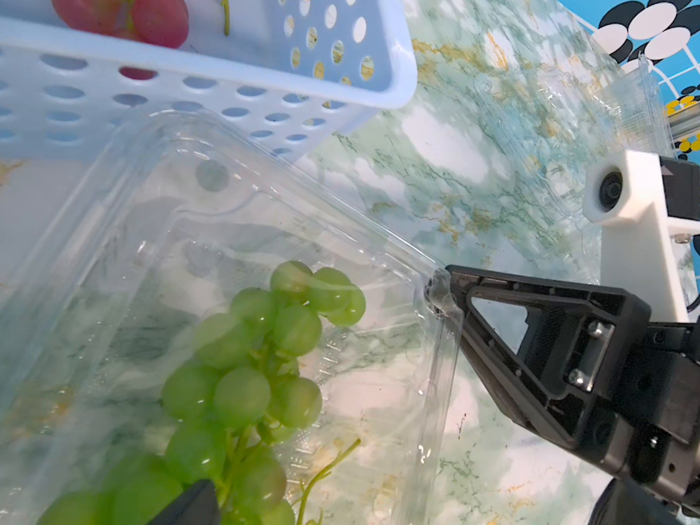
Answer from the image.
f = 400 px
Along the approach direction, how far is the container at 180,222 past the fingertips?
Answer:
0.098 m.
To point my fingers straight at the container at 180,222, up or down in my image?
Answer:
Up.
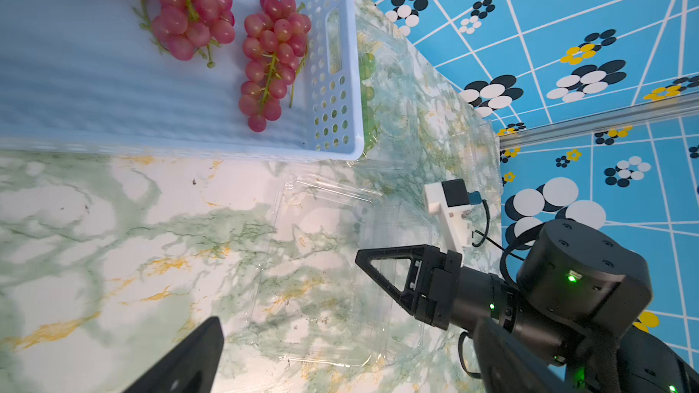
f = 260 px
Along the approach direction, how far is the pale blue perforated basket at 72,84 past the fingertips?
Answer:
0.133 m.
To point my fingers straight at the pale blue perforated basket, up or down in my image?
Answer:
Up.
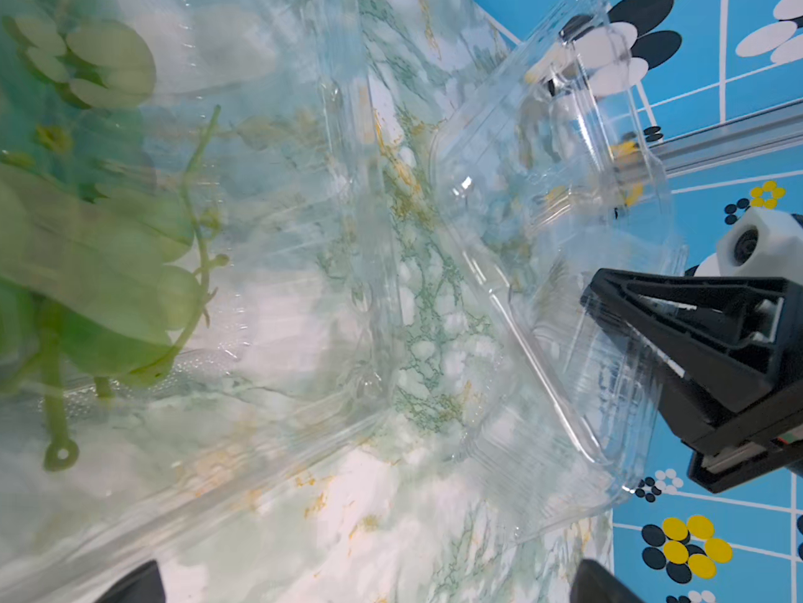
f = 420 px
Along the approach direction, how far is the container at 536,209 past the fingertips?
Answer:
0.352 m.
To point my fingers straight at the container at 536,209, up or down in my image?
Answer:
Up.
